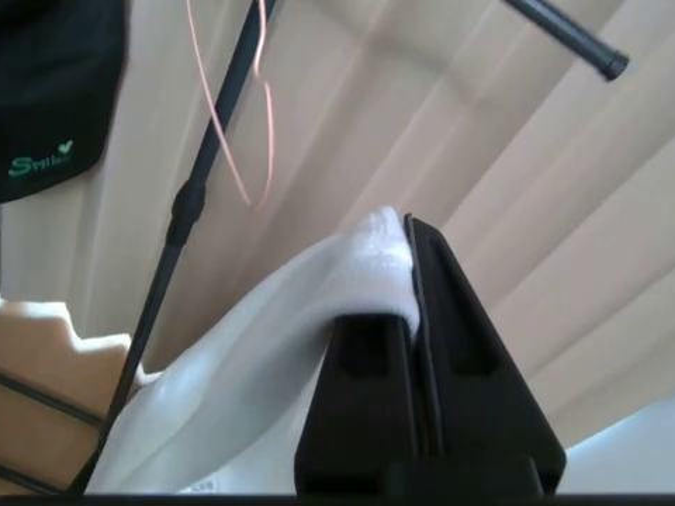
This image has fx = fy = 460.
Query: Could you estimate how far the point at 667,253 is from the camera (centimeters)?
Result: 74.4
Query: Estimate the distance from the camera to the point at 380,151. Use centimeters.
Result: 76.0
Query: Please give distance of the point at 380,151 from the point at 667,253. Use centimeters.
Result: 52.4
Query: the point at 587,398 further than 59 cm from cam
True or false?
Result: true
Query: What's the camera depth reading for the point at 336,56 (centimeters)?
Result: 68.8
